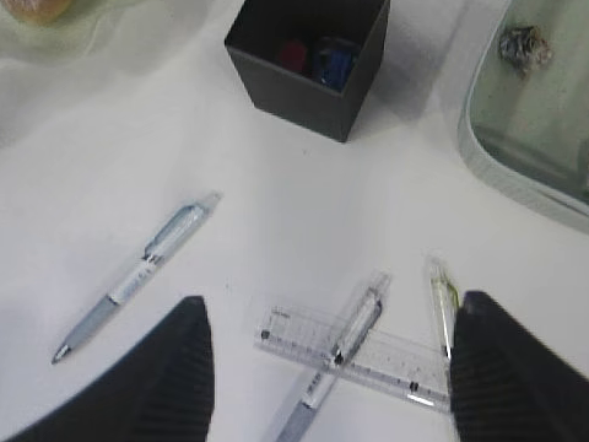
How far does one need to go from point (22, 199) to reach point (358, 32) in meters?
0.261

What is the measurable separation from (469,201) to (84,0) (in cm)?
31.9

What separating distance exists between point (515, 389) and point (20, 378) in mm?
404

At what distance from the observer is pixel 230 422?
1.317ft

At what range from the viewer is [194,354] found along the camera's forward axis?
107 mm

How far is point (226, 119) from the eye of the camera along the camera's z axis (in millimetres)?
431

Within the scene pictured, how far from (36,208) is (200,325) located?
0.366 m

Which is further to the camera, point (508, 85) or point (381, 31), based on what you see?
point (508, 85)

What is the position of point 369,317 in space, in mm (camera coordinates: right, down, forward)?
(49, 62, 393)

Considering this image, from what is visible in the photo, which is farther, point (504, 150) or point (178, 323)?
point (504, 150)

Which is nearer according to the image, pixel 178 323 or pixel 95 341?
pixel 178 323

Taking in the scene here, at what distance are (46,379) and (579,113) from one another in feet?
1.313

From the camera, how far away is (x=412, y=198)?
40.9cm

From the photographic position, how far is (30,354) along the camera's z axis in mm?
422

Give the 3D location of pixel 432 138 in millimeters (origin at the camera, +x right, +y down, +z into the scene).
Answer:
(96, -58, 413)

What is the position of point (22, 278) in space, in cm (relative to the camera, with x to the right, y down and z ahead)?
(-18.5, 3.8, 43.0)

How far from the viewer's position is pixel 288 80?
331 millimetres

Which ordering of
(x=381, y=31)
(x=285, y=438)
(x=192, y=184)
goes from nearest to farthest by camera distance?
(x=381, y=31) → (x=285, y=438) → (x=192, y=184)

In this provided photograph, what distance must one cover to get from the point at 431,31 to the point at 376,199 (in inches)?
5.14

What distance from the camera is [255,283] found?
0.412 m

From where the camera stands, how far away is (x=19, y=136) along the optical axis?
0.446m

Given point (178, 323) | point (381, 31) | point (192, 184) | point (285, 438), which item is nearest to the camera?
point (178, 323)

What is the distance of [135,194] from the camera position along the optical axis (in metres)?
0.430
